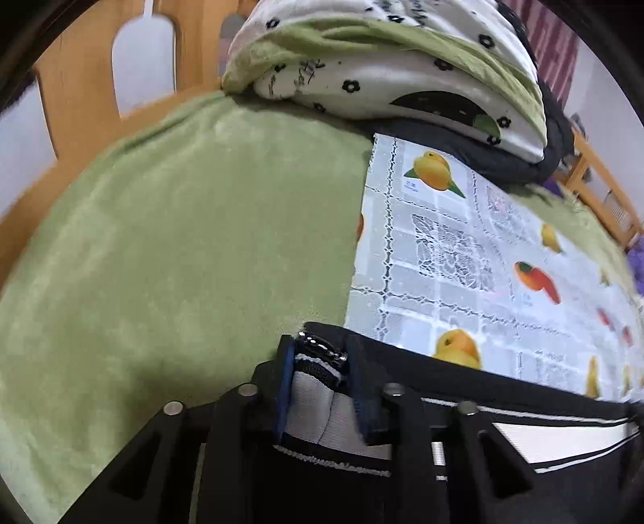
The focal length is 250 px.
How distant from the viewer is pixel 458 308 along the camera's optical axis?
156 mm

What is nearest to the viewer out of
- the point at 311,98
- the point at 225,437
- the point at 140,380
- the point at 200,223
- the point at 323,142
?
the point at 225,437

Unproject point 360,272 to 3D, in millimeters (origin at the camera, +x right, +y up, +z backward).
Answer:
(28, 5, -165)

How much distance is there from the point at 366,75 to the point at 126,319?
39.0 cm

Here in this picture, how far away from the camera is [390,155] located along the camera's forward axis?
25.1 centimetres

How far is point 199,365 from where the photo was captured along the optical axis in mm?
115

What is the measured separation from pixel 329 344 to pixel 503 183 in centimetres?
41.9

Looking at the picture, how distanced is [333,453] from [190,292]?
0.395ft

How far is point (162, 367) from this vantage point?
4.29 inches

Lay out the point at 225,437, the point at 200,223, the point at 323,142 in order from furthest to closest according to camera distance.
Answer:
the point at 323,142
the point at 200,223
the point at 225,437

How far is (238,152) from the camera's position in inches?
9.81

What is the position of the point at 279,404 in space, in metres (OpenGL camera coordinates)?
(-0.012, -0.040, -0.072)

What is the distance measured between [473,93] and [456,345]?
0.349 m

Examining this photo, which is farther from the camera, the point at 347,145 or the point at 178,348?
the point at 347,145

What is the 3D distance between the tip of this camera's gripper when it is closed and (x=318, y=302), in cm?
2.8

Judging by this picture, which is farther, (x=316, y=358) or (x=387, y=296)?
(x=387, y=296)

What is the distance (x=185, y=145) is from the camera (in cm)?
25.1

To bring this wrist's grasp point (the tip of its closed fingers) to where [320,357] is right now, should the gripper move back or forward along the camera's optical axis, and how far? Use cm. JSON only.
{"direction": "back", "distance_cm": 2.4}

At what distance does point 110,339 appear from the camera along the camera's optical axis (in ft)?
0.354

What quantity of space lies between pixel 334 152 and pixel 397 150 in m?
0.077

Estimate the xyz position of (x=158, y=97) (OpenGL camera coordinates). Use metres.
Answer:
(-0.263, 0.300, -0.258)

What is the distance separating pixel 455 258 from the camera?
185 mm

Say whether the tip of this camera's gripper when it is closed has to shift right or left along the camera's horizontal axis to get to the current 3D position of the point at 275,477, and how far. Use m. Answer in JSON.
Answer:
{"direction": "left", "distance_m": 0.018}

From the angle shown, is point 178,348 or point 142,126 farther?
point 142,126

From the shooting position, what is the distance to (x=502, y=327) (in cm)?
15.1

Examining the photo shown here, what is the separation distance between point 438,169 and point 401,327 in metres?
0.222

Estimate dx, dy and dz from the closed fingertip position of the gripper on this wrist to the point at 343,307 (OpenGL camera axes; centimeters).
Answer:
(1.5, 1.8, -1.8)
